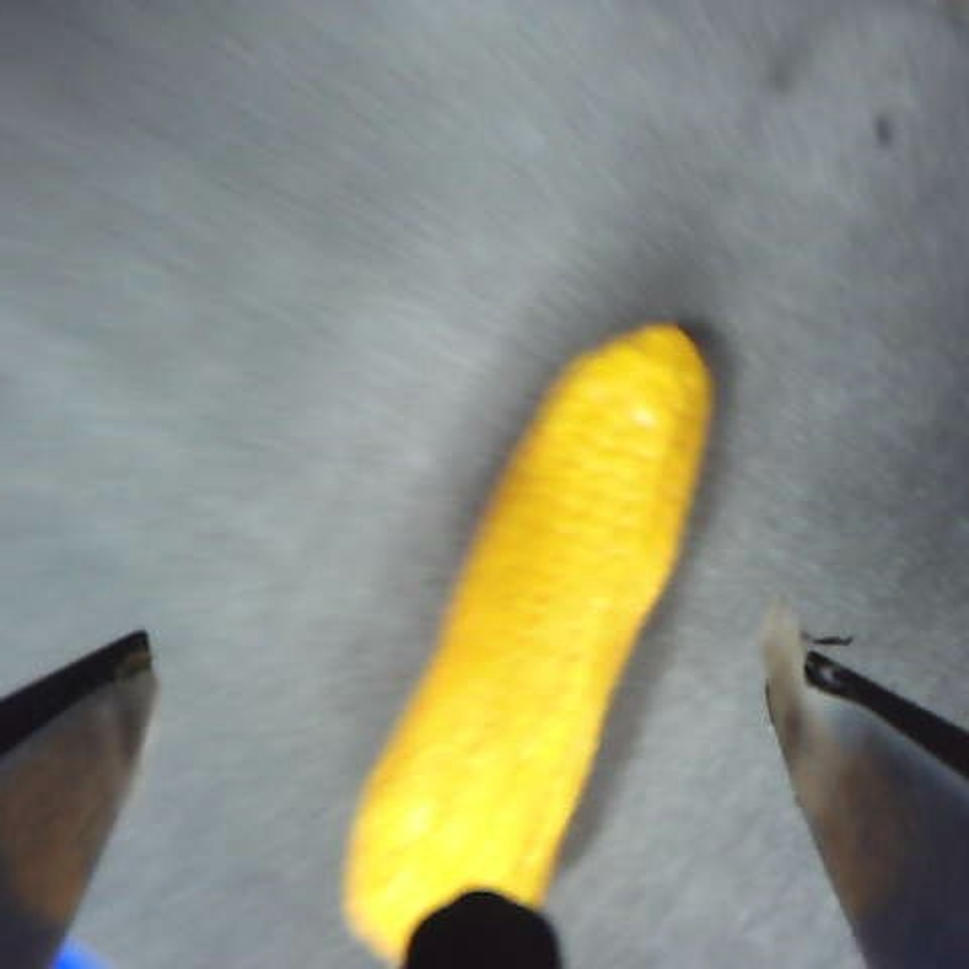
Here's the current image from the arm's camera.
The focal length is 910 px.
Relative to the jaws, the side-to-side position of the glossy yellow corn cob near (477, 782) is 2 millimetres to the right.
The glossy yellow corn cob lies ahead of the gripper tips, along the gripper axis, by 28 millimetres.
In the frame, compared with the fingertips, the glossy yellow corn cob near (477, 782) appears lower.
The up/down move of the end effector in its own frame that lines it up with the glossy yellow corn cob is 46 millimetres down.
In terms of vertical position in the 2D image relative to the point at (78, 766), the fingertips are further up.
